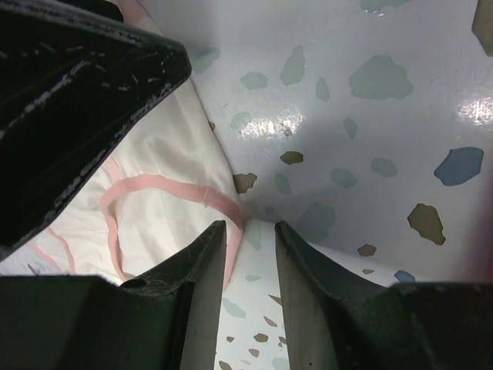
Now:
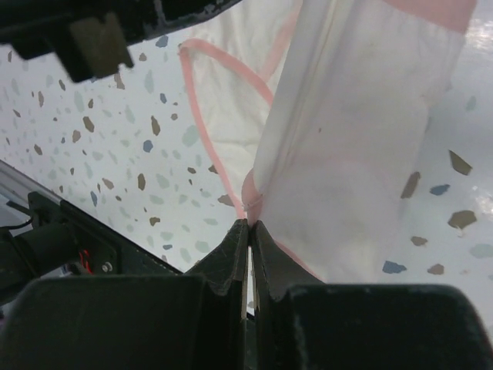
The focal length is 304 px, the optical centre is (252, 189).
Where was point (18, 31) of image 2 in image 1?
moved
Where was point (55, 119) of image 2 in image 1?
out of view
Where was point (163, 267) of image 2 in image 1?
hidden
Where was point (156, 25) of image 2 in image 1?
moved
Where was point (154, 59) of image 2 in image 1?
out of view
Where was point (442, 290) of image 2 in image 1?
on the gripper
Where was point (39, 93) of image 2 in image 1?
out of view
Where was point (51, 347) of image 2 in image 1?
on the gripper
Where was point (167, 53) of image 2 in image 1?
out of view
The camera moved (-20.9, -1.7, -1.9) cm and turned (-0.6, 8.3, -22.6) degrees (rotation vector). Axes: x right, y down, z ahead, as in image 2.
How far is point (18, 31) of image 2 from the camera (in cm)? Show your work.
Same point in image 1: it moved, so can't triangulate
Estimated depth ≈ 4.0 cm
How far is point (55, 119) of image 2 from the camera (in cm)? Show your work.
Same point in image 1: out of view, so can't triangulate
Estimated depth ≈ 38.5 cm
